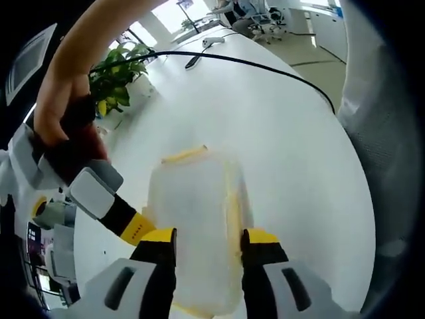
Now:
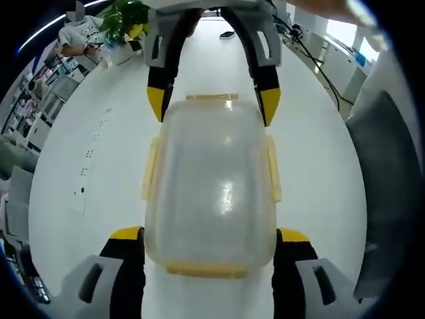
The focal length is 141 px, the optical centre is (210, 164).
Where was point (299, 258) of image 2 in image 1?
on the gripper
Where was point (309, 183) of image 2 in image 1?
hidden
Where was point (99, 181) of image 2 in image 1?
[113, 246]
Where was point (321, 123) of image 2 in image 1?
[295, 160]
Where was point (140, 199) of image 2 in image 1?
hidden
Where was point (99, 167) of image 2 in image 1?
[112, 237]
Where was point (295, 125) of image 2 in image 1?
[248, 183]
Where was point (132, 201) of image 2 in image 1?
hidden
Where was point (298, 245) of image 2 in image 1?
on the gripper
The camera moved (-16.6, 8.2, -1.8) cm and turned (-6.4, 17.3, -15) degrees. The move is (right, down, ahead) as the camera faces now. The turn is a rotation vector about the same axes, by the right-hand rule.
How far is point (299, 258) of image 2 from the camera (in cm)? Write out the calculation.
In image 1: it moves with the camera, so can't triangulate
Depth ≈ 5.5 cm
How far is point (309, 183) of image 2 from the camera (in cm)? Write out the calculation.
In image 1: hidden, so can't triangulate
Depth ≈ 17.4 cm
